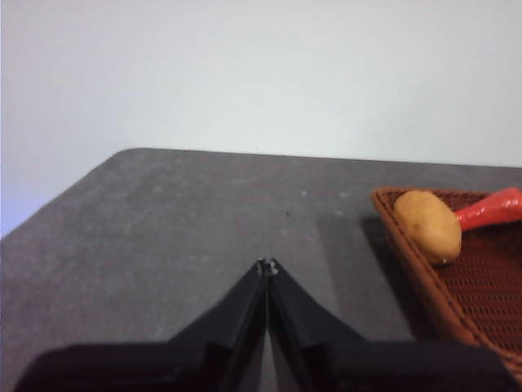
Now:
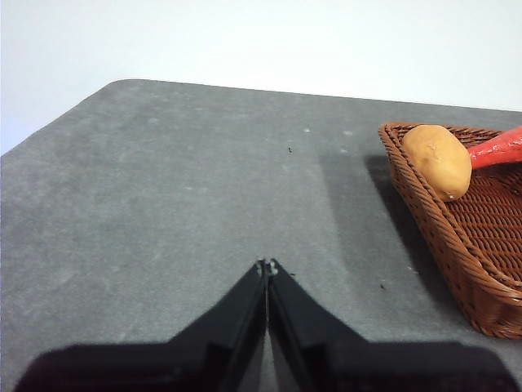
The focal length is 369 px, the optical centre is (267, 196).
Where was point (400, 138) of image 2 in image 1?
[391, 203]
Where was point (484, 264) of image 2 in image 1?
[476, 335]
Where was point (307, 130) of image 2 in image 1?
[304, 193]
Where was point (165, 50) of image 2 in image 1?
[169, 121]
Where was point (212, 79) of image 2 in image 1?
[213, 146]
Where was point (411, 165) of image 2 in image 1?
[402, 232]
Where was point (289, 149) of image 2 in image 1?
[288, 213]
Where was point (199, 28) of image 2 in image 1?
[200, 101]
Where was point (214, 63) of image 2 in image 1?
[214, 131]
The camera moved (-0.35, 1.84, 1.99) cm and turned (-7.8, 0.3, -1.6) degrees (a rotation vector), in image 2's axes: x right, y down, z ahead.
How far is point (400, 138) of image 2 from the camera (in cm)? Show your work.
In image 1: (391, 203)
Lens distortion: small
Corrected for the turn = (391, 203) rotated by (7.8, -0.3, 1.6) degrees = (390, 156)
Parallax in y = 156 - 138 = 18 px
Pixels from centre = 156 - 196 = -40 px
Depth = (focal length * move down - pixels from centre * move ahead) / parallax = (369 * 1.84 - (-40) * 1.99) / 18 = (678.96 - (-79.6)) / 18 = 758.56 / 18 = 42.1 cm
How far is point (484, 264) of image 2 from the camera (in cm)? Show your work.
In image 1: (476, 335)
Lens distortion: small
Corrected for the turn = (476, 335) rotated by (7.8, -0.3, 1.6) degrees = (462, 285)
Parallax in x = 462 - 484 = -22 px
Pixels from centre = 462 - 267 = 195 px
Depth = (focal length * move right - pixels from centre * move ahead) / parallax = (369 * (-0.35) - 195 * 1.99) / (-22) = (-129.15 - 388.05) / (-22) = -517.2 / (-22) = 23.5 cm
